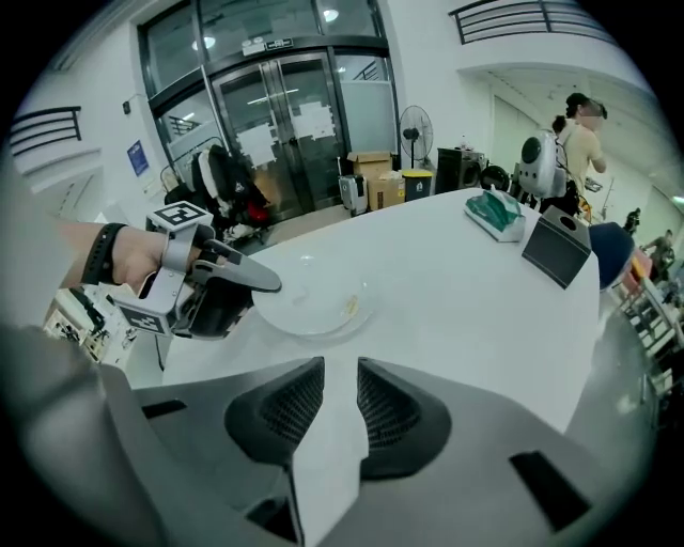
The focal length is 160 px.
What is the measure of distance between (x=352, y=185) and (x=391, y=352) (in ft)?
6.822

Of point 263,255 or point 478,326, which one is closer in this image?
point 478,326

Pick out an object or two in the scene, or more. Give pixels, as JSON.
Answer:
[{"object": "backpack", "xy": [542, 162]}, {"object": "black box", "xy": [558, 248]}, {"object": "green pack", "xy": [493, 209]}, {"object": "fan", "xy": [415, 123]}]

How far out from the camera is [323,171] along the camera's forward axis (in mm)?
2293

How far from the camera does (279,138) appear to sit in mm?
1806

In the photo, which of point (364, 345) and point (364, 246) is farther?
point (364, 246)

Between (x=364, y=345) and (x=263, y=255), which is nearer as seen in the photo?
(x=364, y=345)

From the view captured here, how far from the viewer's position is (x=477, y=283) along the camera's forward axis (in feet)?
0.743

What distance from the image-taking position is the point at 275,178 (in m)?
2.164

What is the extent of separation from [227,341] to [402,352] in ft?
0.892

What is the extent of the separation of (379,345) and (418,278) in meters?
0.137

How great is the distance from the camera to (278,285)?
0.200m

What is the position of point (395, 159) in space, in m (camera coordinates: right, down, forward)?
(0.977, -2.159, 2.414)

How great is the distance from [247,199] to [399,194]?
2002mm

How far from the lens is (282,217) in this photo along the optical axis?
2.600 metres

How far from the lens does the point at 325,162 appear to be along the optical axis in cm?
221.4

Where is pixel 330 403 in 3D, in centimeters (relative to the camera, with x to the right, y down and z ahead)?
(-1.2, 13.7, 15.4)

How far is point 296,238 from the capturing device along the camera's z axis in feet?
1.383
